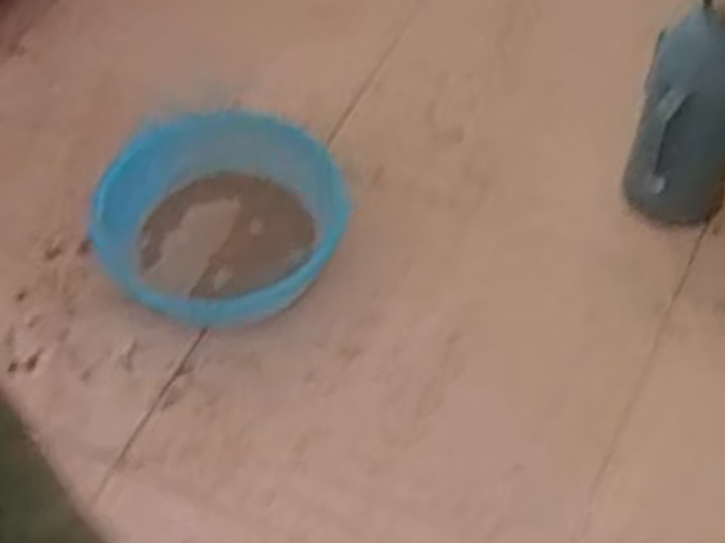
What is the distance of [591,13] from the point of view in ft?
7.144

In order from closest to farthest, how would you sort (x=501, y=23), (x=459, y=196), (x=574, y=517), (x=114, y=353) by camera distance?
(x=574, y=517)
(x=114, y=353)
(x=459, y=196)
(x=501, y=23)

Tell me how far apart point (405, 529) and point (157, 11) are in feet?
3.760

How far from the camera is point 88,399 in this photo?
5.466ft

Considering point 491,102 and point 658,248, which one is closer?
point 658,248

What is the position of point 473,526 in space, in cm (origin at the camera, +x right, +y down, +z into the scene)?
(15.1, 34.8, 153.7)

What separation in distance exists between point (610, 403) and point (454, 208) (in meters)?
0.430

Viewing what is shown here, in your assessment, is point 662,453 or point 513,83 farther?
point 513,83

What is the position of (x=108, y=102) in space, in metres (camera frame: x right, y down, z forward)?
(-0.446, -0.295, 2.042)

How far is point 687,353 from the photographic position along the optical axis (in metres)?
1.701

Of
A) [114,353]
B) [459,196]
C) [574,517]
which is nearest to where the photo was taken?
[574,517]

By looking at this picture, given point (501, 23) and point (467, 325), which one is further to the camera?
point (501, 23)

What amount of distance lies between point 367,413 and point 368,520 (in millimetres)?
159

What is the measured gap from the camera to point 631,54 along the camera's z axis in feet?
6.945

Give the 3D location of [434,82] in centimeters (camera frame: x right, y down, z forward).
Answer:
(12.6, -32.8, 203.0)

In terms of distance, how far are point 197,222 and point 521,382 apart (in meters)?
0.556

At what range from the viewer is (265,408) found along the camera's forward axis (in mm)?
1632

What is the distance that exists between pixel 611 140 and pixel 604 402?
52.4cm

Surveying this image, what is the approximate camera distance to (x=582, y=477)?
1583 millimetres

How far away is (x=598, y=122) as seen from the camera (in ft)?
6.551

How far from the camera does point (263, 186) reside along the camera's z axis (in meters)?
1.799

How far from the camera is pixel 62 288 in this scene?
1774 millimetres

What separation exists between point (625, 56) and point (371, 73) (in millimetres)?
471
